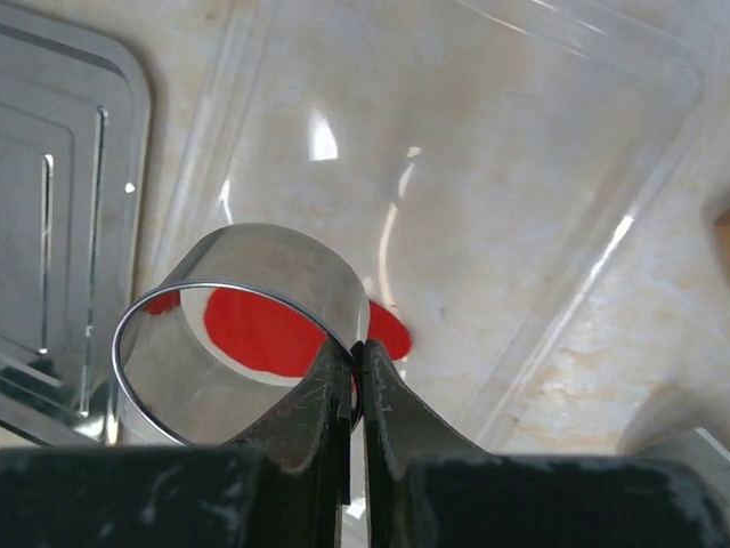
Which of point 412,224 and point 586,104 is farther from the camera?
point 412,224

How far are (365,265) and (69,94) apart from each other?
232 millimetres

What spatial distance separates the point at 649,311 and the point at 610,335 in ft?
0.08

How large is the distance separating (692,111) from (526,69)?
0.267 feet

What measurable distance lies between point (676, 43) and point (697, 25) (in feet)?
0.03

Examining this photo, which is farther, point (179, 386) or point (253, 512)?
point (179, 386)

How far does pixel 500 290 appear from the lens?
286 millimetres

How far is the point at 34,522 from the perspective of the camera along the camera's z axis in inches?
1.21

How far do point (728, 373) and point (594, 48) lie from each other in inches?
7.33

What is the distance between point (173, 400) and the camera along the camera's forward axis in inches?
5.98

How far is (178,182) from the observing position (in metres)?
0.33

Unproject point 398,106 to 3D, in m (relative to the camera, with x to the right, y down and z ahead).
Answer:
(0.019, -0.092, 0.273)

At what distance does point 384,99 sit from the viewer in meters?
0.27

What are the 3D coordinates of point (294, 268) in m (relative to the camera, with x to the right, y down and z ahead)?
(-0.019, -0.001, 0.136)

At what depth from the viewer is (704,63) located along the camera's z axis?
0.23m

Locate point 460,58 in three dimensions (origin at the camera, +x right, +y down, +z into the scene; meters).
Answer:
(0.050, -0.112, 0.257)

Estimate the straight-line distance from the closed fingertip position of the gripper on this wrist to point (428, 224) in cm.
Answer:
15.2

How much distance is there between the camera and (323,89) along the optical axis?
282 millimetres

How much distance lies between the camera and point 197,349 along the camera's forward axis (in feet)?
0.54

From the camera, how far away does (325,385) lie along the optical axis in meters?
0.10

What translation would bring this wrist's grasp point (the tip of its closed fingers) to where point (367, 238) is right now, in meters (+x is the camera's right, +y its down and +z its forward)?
(0.004, -0.043, 0.152)

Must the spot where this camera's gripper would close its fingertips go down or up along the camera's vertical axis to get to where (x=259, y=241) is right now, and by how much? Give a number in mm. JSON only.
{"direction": "up", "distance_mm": 31}

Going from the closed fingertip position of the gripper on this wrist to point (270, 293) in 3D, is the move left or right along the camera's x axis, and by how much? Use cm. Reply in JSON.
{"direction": "left", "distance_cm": 2.2}

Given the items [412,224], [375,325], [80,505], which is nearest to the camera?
[80,505]

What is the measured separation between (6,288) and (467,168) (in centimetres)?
38.3

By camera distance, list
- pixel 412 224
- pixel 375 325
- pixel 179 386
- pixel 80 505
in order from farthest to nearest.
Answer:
pixel 375 325 > pixel 412 224 > pixel 179 386 > pixel 80 505
